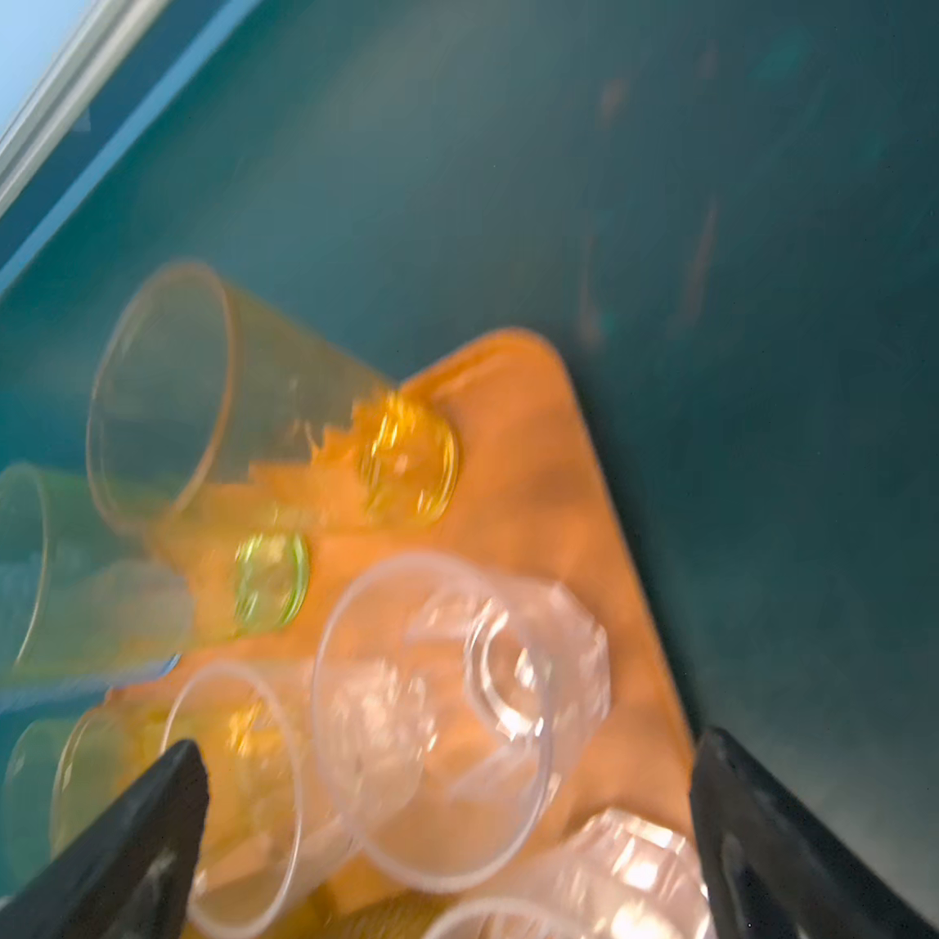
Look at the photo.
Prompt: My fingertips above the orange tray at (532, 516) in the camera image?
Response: no

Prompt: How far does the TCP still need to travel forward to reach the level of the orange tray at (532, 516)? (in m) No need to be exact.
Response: 0.15

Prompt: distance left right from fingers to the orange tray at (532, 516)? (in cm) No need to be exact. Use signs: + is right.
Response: 5

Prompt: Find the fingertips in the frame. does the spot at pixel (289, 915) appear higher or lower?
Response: lower

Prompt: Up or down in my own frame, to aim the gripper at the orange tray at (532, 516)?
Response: down

